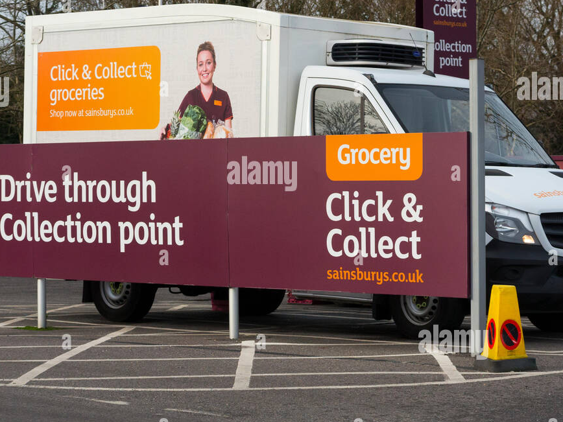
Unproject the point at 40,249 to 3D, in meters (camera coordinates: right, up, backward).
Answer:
(-2.71, -0.44, -13.14)

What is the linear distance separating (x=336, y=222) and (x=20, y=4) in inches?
764

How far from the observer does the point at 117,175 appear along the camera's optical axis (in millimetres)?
12697

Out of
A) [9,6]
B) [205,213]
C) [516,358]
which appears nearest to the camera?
[516,358]

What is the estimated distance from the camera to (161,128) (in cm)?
1326

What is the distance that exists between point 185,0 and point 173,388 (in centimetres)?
3011

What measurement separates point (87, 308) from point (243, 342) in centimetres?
421

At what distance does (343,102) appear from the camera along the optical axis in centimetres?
1234

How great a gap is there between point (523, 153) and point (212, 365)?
438 cm

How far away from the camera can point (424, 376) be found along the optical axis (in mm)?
9630

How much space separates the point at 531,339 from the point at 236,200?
11.0 ft

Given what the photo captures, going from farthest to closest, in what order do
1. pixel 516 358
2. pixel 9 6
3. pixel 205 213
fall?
pixel 9 6 > pixel 205 213 > pixel 516 358

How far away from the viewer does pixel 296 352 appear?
11136 millimetres

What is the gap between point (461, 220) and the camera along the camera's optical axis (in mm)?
10529

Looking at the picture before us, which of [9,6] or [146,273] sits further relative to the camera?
[9,6]

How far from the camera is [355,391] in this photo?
29.3 feet

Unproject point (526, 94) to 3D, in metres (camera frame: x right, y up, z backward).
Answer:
(6.25, 2.98, -30.03)

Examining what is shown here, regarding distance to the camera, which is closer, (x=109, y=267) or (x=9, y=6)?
(x=109, y=267)

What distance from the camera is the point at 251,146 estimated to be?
1187cm

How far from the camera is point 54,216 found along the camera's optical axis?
1306cm

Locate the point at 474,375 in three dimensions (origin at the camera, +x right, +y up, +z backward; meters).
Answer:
(1.58, -1.35, -9.67)

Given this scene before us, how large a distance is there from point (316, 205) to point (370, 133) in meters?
0.89

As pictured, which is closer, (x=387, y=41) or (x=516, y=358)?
(x=516, y=358)
